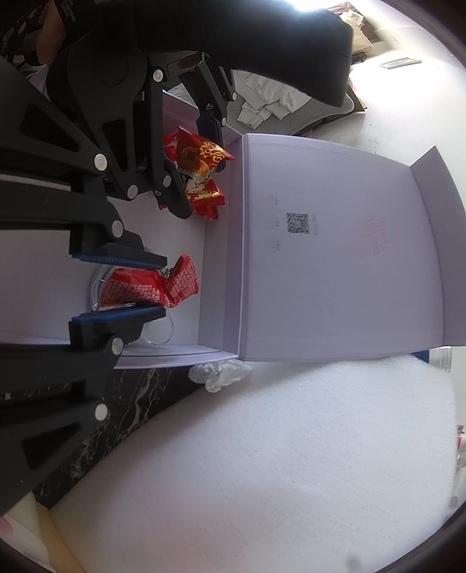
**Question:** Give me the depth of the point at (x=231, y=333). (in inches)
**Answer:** about 6.7 in

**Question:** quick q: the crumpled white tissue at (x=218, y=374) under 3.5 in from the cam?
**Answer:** no

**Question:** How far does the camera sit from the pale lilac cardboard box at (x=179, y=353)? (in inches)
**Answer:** about 5.9 in

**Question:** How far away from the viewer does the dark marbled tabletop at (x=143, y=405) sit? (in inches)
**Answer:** about 6.4 in

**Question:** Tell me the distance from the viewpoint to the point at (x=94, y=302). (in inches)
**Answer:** about 5.7 in

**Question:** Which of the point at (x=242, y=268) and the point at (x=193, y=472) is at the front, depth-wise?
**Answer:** the point at (x=193, y=472)

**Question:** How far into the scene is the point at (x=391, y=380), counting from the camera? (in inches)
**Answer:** about 4.8 in

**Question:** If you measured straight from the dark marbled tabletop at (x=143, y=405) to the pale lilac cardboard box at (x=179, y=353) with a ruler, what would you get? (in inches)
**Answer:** about 2.7 in

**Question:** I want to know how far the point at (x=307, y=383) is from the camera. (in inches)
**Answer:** about 5.6 in

